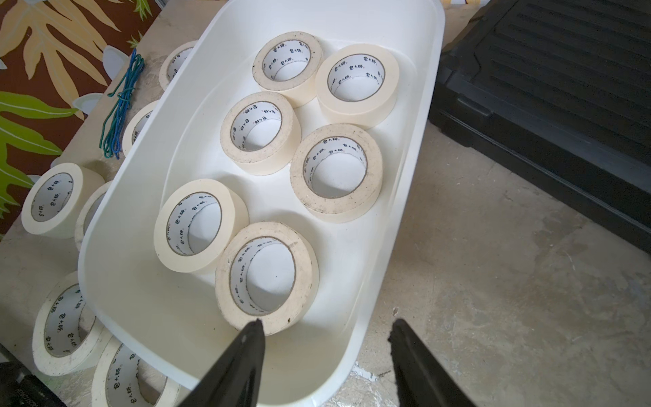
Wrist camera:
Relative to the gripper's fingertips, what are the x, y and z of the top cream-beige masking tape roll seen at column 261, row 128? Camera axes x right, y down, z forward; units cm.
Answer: (-10.2, -16.4, 27.7)
